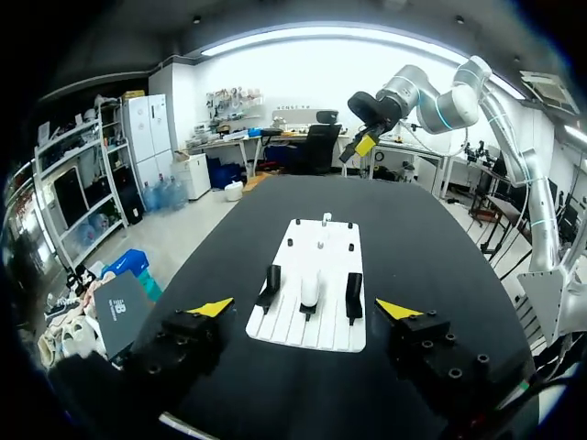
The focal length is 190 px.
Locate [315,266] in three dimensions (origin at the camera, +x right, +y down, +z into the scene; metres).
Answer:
(0.015, 0.062, 0.333)

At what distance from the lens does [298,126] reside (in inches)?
109.38

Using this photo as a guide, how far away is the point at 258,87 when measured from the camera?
8.219 ft

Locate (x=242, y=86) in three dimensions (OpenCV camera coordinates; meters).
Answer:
(-1.107, -2.480, 2.508)

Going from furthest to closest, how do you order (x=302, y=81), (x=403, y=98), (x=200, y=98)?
(x=200, y=98)
(x=302, y=81)
(x=403, y=98)

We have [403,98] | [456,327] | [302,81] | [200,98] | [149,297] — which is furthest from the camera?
[200,98]

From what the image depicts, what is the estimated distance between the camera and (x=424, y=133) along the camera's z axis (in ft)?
7.48

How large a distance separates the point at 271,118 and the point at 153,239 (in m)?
2.53

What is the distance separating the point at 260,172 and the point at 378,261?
8.530ft

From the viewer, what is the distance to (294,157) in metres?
2.23

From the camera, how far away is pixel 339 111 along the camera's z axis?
256.7cm

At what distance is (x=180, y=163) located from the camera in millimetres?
2125

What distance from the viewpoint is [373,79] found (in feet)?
7.12

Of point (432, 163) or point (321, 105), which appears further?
point (321, 105)

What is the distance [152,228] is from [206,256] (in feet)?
7.67

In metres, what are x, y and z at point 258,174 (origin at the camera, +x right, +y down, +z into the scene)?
(-0.701, -0.807, 2.638)

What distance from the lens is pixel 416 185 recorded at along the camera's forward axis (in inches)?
28.62

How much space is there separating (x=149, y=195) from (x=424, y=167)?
14.221 feet

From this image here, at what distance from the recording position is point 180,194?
2.25m

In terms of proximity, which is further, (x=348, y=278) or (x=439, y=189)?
(x=439, y=189)

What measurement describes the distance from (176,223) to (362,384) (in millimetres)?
2484

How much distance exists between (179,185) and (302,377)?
9.160 feet

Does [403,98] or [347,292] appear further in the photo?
[403,98]
